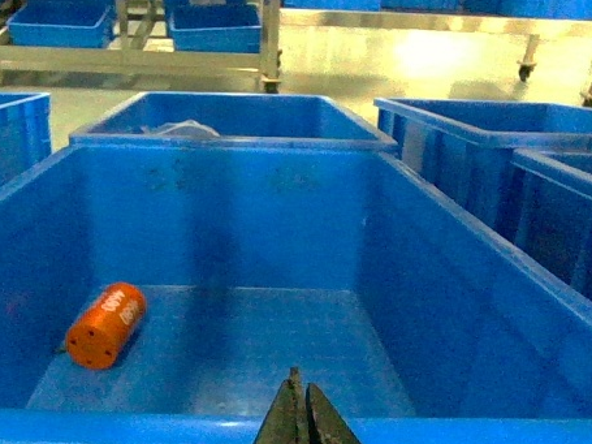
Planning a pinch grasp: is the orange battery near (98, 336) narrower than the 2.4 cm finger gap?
No
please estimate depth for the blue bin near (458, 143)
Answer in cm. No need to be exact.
63 cm
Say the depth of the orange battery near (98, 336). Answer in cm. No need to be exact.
43 cm
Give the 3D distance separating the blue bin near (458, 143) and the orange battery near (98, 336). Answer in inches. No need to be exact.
19 in
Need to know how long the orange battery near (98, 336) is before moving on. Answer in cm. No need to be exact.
8 cm
